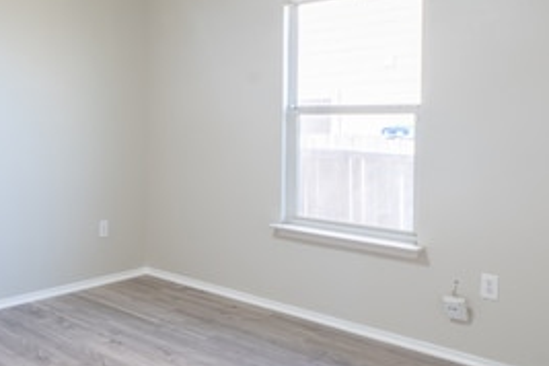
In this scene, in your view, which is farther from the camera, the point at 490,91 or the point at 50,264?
the point at 50,264

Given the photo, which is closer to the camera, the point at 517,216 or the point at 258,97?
the point at 517,216

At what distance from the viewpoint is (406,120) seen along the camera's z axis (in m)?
3.58

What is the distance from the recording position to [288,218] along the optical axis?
4.06 metres

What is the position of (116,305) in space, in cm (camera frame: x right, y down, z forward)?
(-109, 83, 390)

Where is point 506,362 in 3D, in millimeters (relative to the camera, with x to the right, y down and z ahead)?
(1088, 872, 3331)

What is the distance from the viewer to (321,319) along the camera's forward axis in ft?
12.7

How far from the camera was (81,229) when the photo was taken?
4.19 meters

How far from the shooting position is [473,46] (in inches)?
129

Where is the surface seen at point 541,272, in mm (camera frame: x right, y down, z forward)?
(1223, 409, 3230)

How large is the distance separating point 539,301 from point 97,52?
312 centimetres

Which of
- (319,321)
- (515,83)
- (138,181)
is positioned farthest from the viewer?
(138,181)

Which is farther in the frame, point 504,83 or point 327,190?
point 327,190

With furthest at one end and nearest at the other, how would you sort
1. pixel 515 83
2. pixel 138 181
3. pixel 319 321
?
pixel 138 181 > pixel 319 321 > pixel 515 83

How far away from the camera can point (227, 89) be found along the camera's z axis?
4.19 m

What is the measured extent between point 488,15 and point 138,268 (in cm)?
307

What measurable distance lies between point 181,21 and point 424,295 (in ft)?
8.23

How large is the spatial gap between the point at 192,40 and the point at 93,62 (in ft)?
2.53

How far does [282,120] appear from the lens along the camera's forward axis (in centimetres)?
397

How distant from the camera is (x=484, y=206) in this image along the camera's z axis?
11.0ft

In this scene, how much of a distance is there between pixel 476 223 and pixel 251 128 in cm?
150

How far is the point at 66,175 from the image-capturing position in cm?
404

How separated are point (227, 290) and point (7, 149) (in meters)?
1.86
